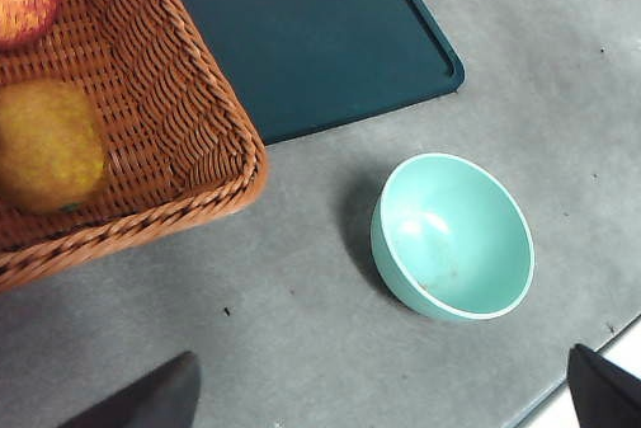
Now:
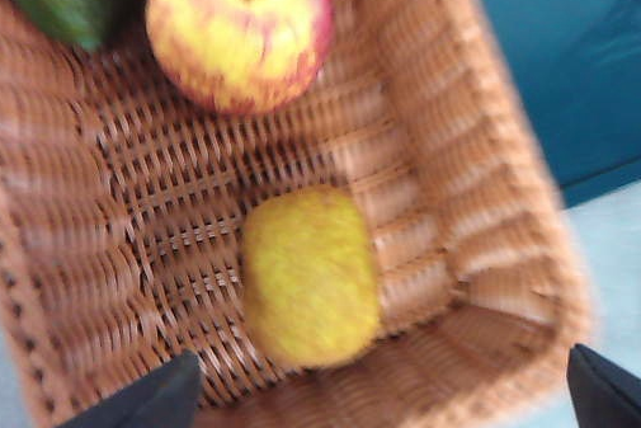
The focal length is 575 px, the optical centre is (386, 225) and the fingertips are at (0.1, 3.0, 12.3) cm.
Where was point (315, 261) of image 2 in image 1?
[49, 116]
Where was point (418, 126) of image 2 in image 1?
[139, 68]
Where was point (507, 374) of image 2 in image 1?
[207, 193]
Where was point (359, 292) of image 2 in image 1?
[88, 142]
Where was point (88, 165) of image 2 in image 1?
out of view
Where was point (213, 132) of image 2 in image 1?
out of view
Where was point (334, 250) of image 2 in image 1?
[65, 112]
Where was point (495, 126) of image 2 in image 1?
[190, 47]
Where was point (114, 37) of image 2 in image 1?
out of view
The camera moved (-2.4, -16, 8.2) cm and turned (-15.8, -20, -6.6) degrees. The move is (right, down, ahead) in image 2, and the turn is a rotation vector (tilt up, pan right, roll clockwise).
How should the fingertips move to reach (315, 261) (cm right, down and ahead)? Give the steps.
Match in image 1: (49, 116)
Lens distortion: small
Corrected for the turn = (49, 116) rotated by (15.8, 20, 6.6) degrees = (285, -64)
Parallax in y = -64 − 261 = -325 px
Pixels from centre = -64 − 225 = -289 px
Depth = (focal length × move down − pixels from centre × move ahead) ÷ parallax = (575 × (-16) − (-289) × 8.2) ÷ (-325) = (-9200 − (-2369.8)) ÷ (-325) = -6830.2 ÷ (-325) = 21.0 cm
Right of the camera = (x − centre x) × depth ÷ focal length = (315 − 386) × 21.0 ÷ 575 = -2.6 cm
Down from the camera = (y − centre y) × depth ÷ focal length = (261 − 225) × 21.0 ÷ 575 = 1.3 cm
Offset = (right, down, depth) − fingertips = (-2.6, 1.3, 21.0) − (0.1, 3.0, 12.3) = (-2.7, -1.7, 8.7) cm
Between the fingers? no
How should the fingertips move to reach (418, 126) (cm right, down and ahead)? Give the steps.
Match in image 1: (139, 68)
Lens distortion: small
Corrected for the turn = (139, 68) rotated by (15.8, 20, 6.6) degrees = (367, -119)
Parallax in y = -119 − 126 = -245 px
Pixels from centre = -119 − 225 = -344 px
Depth = (focal length × move down − pixels from centre × move ahead) ÷ parallax = (575 × (-16) − (-344) × 8.2) ÷ (-245) = (-9200 − (-2820.8)) ÷ (-245) = -6379.2 ÷ (-245) = 26.0 cm
Right of the camera = (x − centre x) × depth ÷ focal length = (418 − 386) × 26.0 ÷ 575 = 1.4 cm
Down from the camera = (y − centre y) × depth ÷ focal length = (126 − 225) × 26.0 ÷ 575 = -4.5 cm
Offset = (right, down, depth) − fingertips = (1.4, -4.5, 26.0) − (0.1, 3.0, 12.3) = (1.3, -7.5, 13.7) cm
Between the fingers? no
